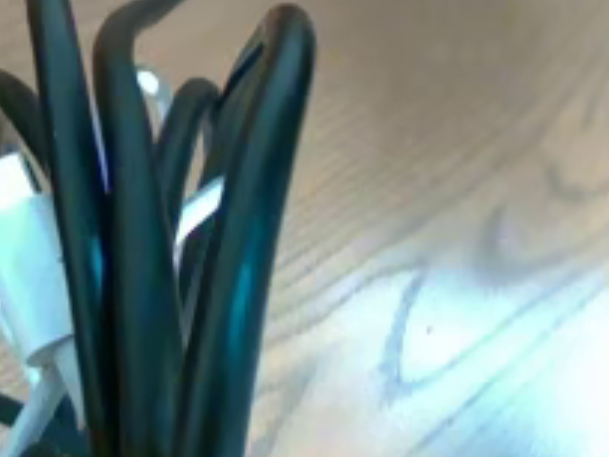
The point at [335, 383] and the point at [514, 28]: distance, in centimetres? About 23.1 cm, straight-line.
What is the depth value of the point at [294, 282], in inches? The camera is 15.2 in from the point at [294, 282].
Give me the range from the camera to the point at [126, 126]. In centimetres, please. That's 8.8 cm.
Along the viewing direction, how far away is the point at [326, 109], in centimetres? Approximately 40.4 cm.
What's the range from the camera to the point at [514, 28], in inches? It's about 20.9 in away.
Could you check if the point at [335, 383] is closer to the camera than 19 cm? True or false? False
